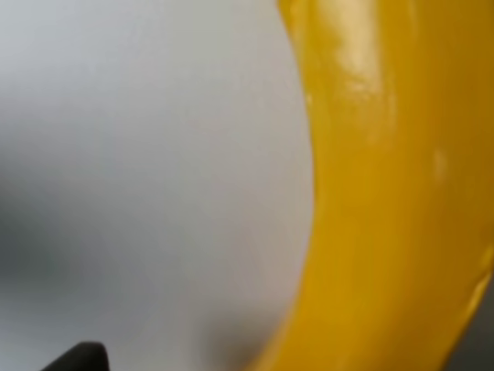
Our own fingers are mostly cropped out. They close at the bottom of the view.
What is the fingertip distance to the banana? (in cm) Roughly is fine. Return JSON.
=> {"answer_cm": 7}
